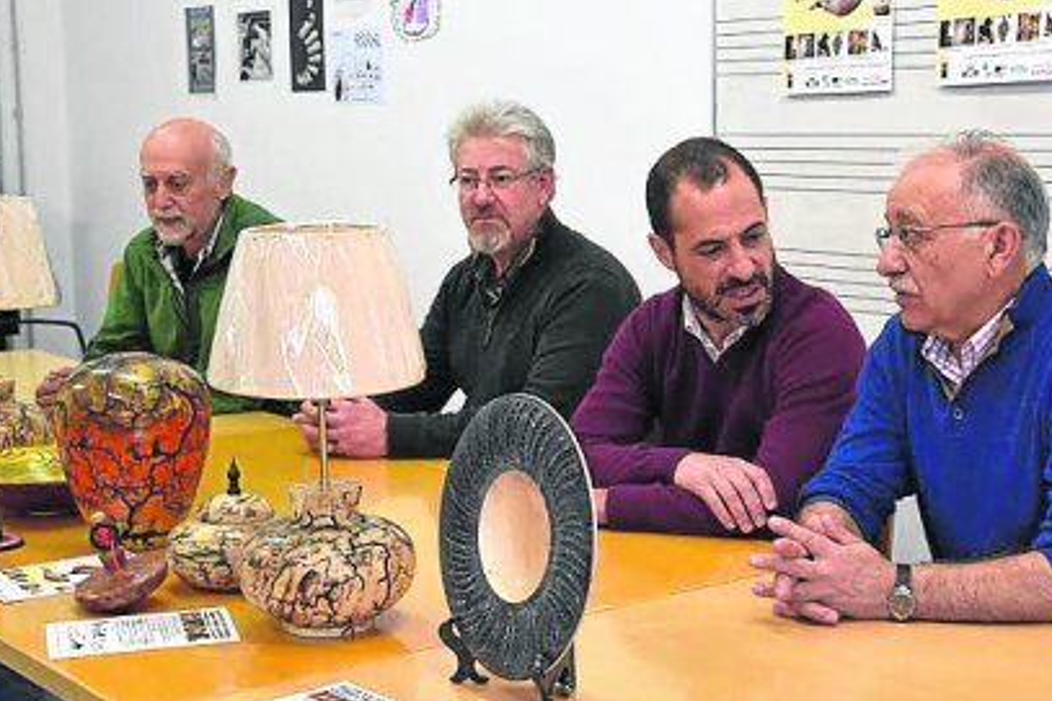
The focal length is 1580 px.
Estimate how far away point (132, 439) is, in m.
2.275
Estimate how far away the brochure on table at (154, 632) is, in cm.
195.1
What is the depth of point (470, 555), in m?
1.711
